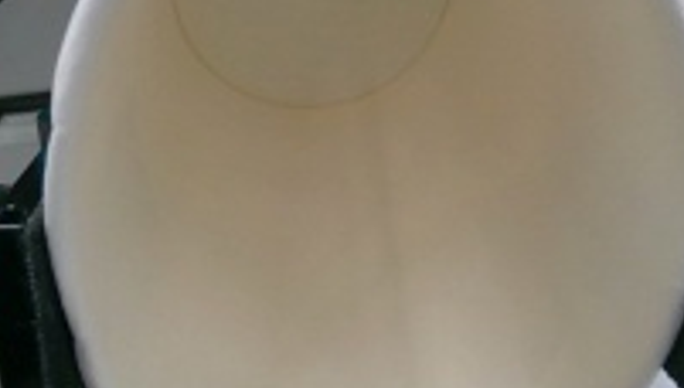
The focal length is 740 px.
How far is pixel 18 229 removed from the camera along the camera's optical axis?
0.07 m

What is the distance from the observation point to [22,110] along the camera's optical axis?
1.23 m

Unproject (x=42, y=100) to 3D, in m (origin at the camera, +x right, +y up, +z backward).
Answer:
(-0.511, 0.160, -1.232)

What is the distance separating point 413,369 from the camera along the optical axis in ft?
0.33

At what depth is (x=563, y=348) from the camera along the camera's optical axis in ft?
0.30

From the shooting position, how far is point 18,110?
1229mm

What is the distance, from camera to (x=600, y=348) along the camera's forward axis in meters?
0.09

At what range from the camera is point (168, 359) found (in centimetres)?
8.8

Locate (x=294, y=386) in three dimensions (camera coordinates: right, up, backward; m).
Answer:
(-0.006, -0.025, -0.097)

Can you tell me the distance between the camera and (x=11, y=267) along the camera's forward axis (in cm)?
7.6

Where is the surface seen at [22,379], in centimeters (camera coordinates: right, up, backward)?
(-3.7, -2.1, -8.3)

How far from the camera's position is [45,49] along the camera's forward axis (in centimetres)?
139.3
